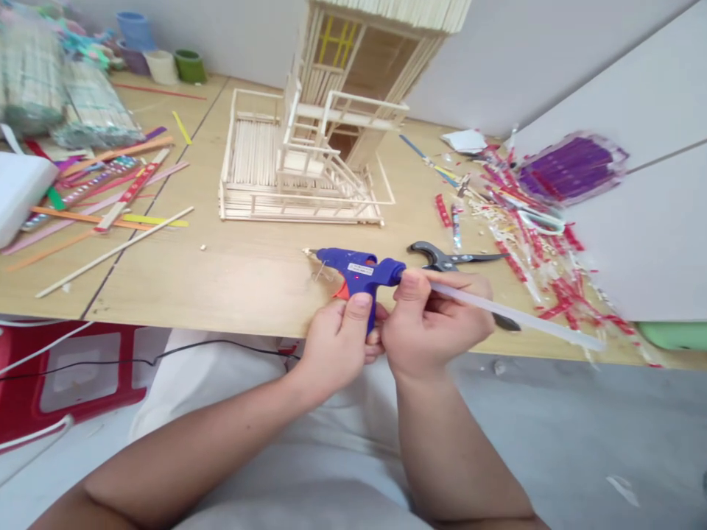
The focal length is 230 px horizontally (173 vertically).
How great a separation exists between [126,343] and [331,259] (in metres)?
0.821

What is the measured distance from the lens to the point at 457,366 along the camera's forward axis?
4.060 feet

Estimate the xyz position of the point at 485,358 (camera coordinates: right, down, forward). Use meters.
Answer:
(0.590, 0.578, 1.259)

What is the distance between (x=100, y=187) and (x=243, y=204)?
0.571ft

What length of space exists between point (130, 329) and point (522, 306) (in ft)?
3.149

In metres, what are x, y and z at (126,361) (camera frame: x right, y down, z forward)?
(-0.697, 0.400, 0.574)

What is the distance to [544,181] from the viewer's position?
0.558m

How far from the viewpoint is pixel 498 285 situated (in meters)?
0.411

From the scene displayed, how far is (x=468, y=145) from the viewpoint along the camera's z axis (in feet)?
1.928

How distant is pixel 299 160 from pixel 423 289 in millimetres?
248

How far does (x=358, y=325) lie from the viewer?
201mm

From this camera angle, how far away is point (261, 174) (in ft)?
1.066

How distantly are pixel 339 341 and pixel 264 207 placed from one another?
0.789 feet

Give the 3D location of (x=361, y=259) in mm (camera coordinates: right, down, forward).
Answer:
(5, -7, 224)

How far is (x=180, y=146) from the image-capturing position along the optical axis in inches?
11.41

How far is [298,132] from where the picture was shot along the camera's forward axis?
1.006ft

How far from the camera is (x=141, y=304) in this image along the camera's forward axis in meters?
0.195
